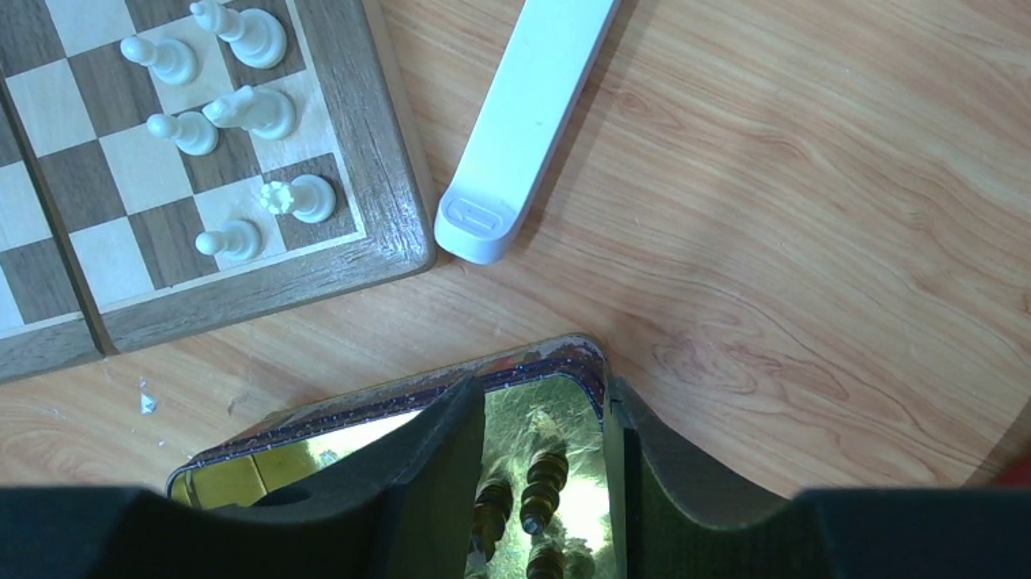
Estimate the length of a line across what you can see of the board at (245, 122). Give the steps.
Physical size ≈ 14.9 cm
Edges: (42, 179), (398, 81)
Apparent size = sqrt((398 - 42)^2 + (179 - 81)^2) = 369 px
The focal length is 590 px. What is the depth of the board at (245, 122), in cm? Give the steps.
Distance from the camera = focal length * physical size / apparent size = 590 * 14.9 / 369 = 23.8 cm
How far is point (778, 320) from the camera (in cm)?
23.9
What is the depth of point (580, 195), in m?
0.238
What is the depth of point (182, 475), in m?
0.220
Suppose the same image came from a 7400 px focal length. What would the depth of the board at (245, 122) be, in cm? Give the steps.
Distance from the camera = focal length * physical size / apparent size = 7400 * 14.9 / 369 = 298.8 cm
